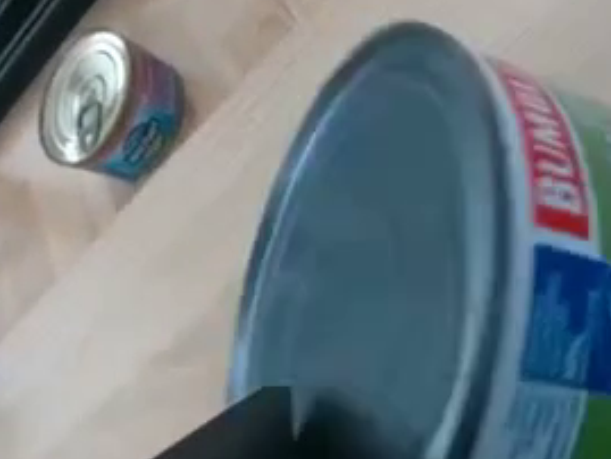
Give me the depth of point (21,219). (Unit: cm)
55.3 centimetres
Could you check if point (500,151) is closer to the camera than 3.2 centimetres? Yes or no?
no
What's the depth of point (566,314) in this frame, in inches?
2.8 inches
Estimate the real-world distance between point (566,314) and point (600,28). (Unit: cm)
9.0 centimetres
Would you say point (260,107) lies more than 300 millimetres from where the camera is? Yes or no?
no
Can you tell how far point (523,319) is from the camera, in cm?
6.9 centimetres
